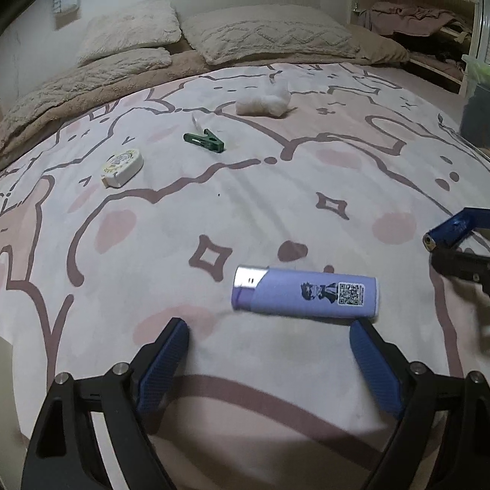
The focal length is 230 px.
the depth move for the lilac lighter to reach the green clip, relative to the camera, is farther
The green clip is the target; the vertical direction the lilac lighter needs to travel in the image is up.
The displacement taking the white cotton wad at (270, 99) to the green clip at (209, 141), expressed in the camera's left/right, up/down and forward/back, is 3 inches to the left, 4 inches down and 2 inches back.
